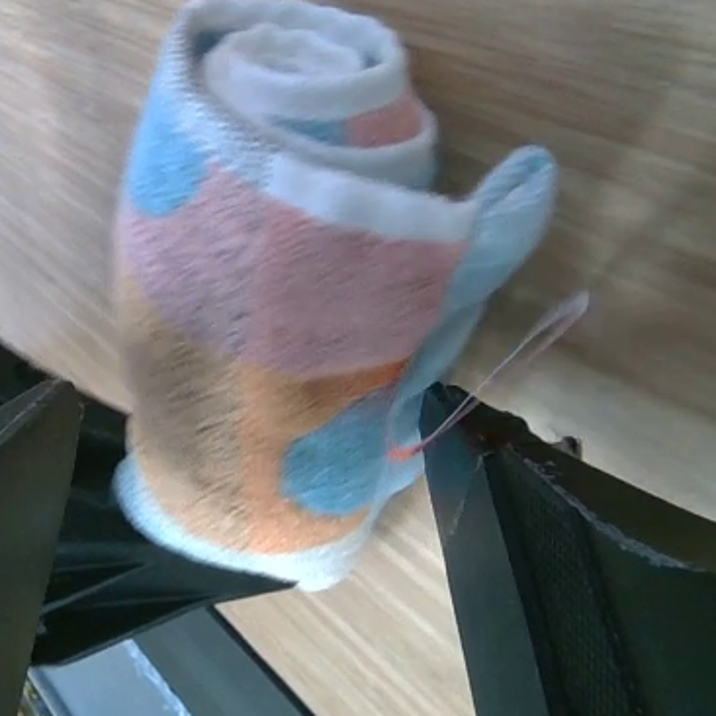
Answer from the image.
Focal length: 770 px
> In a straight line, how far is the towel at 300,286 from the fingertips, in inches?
1.7in
